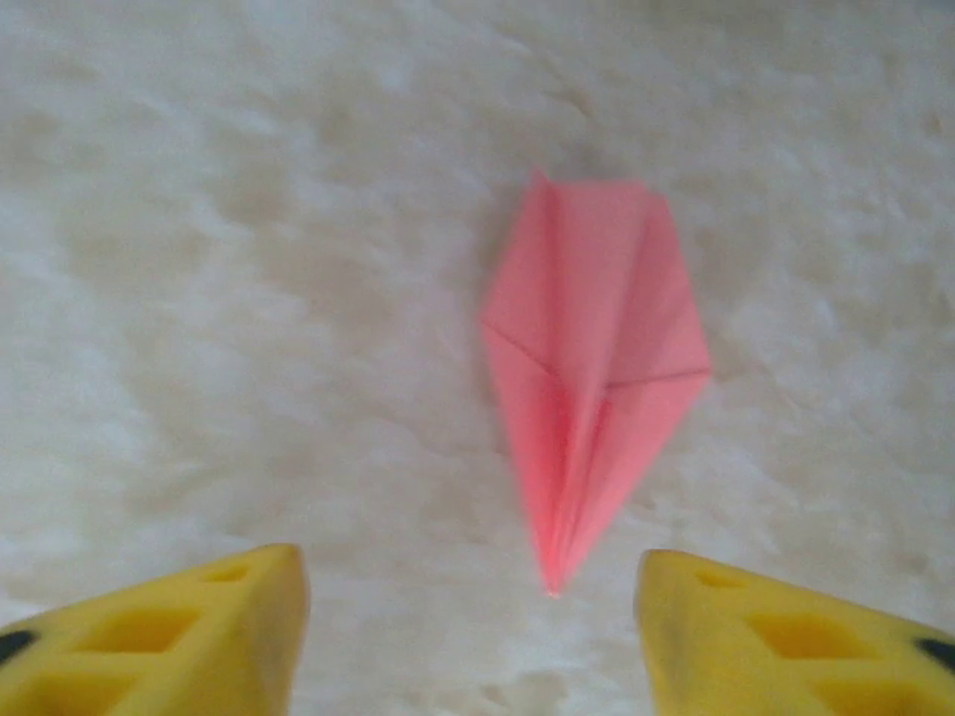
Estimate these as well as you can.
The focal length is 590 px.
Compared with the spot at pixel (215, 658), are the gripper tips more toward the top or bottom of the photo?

Top

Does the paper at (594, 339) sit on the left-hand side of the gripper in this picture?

Nope

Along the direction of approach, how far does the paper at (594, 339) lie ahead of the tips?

177 millimetres

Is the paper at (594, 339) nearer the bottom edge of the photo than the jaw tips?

Nope

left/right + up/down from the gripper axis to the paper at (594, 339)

Right by 56 millimetres, down by 36 millimetres

